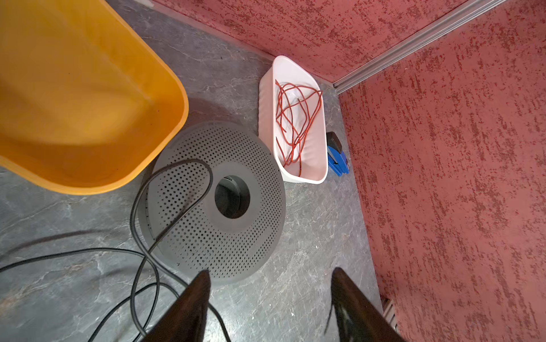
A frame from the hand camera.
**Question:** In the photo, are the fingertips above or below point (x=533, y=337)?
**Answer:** The fingertips appear above point (x=533, y=337) in the photo.

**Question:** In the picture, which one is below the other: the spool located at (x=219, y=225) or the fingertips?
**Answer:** The fingertips appear below the spool located at (x=219, y=225) in the picture.

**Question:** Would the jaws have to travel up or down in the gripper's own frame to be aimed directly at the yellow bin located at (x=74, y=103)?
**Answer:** Move the gripper up.

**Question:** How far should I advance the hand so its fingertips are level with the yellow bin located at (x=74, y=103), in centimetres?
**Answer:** 16.8 cm in the pointing direction.

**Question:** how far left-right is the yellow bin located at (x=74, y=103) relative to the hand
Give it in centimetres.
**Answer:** Estimate: 22.1 cm left.

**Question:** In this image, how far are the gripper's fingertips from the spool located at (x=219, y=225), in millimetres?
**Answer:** Something like 159 mm.

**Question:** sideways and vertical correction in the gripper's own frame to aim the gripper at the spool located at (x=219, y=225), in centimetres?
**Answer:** Shift 6.2 cm left and 7.7 cm down.

